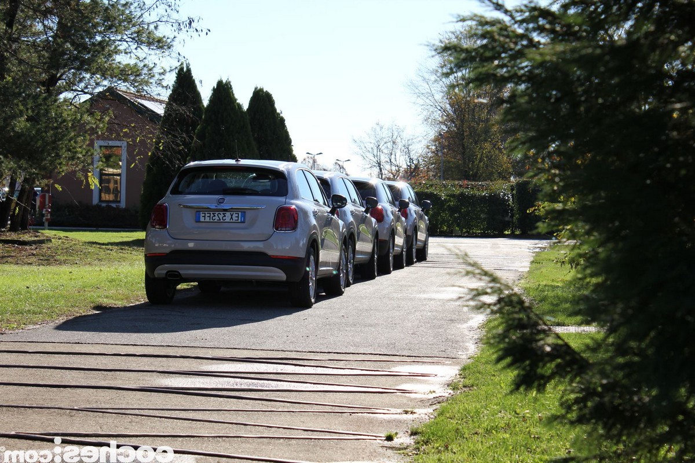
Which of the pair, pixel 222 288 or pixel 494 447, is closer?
pixel 494 447

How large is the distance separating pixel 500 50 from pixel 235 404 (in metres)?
3.33

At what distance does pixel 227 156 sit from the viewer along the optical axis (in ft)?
84.6

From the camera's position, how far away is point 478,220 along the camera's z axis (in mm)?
41438

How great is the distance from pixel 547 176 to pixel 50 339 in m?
6.07

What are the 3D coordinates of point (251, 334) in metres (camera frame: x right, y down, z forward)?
(-0.93, 1.00, 8.50)

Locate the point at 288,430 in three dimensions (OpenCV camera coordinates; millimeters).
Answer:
(-322, 1080, 4773)

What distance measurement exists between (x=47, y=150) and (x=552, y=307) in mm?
14850

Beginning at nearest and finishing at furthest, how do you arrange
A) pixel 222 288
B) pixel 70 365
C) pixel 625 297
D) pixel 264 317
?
pixel 625 297 → pixel 70 365 → pixel 264 317 → pixel 222 288

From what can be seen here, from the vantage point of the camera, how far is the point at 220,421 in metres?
4.91

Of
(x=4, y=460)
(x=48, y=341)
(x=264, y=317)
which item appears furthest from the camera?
(x=264, y=317)

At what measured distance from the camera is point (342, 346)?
310 inches

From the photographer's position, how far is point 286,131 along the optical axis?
31453mm

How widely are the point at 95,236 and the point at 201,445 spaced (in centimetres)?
2539

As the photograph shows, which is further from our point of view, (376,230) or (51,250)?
(51,250)

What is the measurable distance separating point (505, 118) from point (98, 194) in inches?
1589

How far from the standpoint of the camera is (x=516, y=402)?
17.8ft

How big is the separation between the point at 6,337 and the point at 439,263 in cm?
1374

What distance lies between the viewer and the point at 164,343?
7.75 meters

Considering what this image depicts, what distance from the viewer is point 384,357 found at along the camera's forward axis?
7344 millimetres

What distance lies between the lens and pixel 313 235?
10.9 m

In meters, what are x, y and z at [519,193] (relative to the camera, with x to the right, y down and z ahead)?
(8.04, -1.77, 41.00)

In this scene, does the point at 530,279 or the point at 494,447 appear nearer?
the point at 494,447
